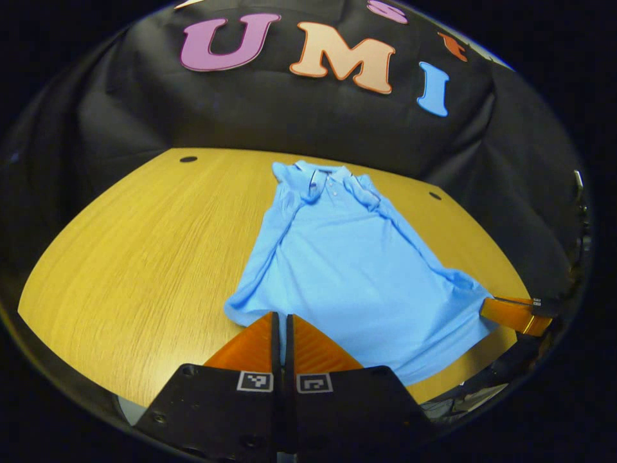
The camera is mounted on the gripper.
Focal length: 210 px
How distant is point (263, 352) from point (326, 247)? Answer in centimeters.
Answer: About 22.1cm
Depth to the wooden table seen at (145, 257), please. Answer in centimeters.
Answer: About 21.3cm
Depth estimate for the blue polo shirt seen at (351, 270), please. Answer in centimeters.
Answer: About 27.3cm
